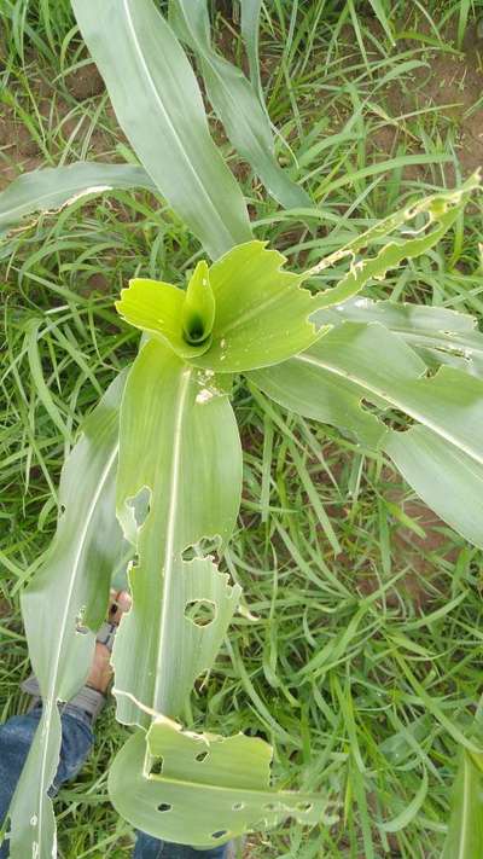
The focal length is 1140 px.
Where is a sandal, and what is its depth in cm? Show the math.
Pixel: (87, 691)
Opposite edges: (60, 712), (117, 593)
Size in the image = sqrt((117 - 60)**2 + (712 - 593)**2) = 132 px
Real size ~ 23.0 cm
Distance from the camera = focal length * real size / size in the image = 1140 * 23.0 / 132 = 198.6 cm
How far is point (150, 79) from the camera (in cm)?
150.8
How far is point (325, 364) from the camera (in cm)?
152.3
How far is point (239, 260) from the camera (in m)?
1.389
